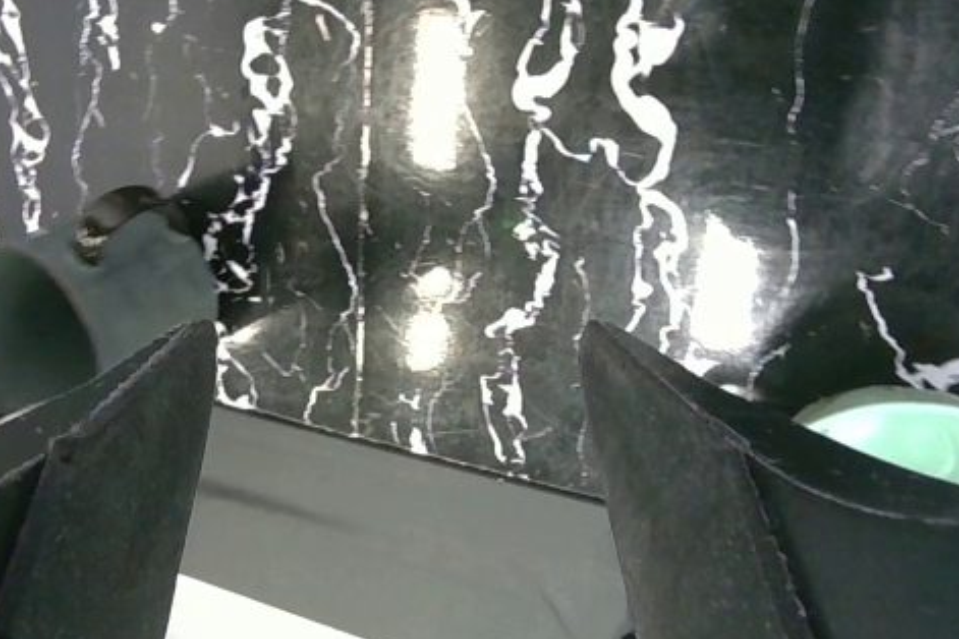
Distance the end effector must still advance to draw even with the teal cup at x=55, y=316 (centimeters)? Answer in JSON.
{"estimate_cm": 13.2}
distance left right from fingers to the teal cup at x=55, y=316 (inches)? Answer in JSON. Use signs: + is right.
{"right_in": -6.4}
